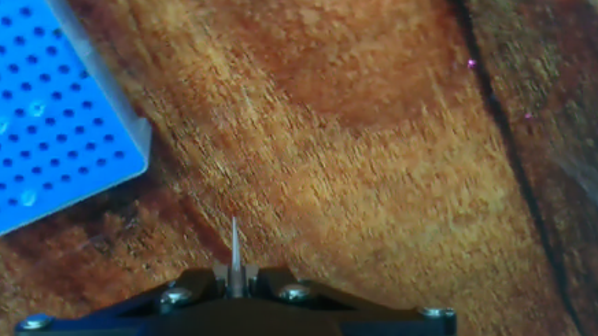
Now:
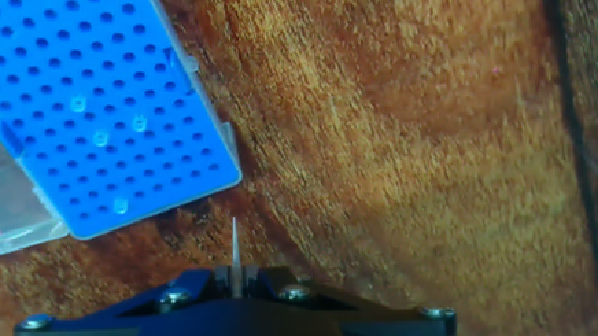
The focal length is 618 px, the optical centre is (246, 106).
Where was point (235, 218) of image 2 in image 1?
[164, 222]
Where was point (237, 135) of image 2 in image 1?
[155, 131]
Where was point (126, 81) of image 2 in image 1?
[20, 65]
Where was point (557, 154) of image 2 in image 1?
[486, 144]
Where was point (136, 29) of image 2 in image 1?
[23, 12]
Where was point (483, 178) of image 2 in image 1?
[412, 173]
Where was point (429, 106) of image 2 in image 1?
[344, 95]
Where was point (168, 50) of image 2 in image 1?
[56, 31]
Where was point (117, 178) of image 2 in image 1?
[23, 169]
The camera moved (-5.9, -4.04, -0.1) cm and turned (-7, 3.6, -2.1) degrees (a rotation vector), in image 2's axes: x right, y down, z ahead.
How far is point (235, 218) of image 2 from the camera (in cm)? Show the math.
Match in image 1: (164, 222)
Lens distortion: small
Corrected for the turn = (164, 222) rotated by (7, -3.6, 2.1) degrees = (123, 142)
Disparity in x = 123 − 235 = -112 px
Pixels from centre = 123 − 246 = -123 px
Depth = (focal length × move right − pixels from centre × move ahead) ÷ disparity = (618 × (-5.9) − (-123) × (-0.1)) ÷ (-112) = (-3646.2 − 12.3) ÷ (-112) = -3658.5 ÷ (-112) = 32.7 cm
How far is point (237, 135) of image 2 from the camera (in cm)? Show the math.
Match in image 1: (155, 131)
Lens distortion: small
Corrected for the turn = (155, 131) rotated by (7, -3.6, 2.1) degrees = (115, 51)
Disparity in x = 115 − 237 = -122 px
Pixels from centre = 115 − 246 = -131 px
Depth = (focal length × move right − pixels from centre × move ahead) ÷ disparity = (618 × (-5.9) − (-131) × (-0.1)) ÷ (-122) = (-3646.2 − 13.1) ÷ (-122) = -3659.3 ÷ (-122) = 30.0 cm
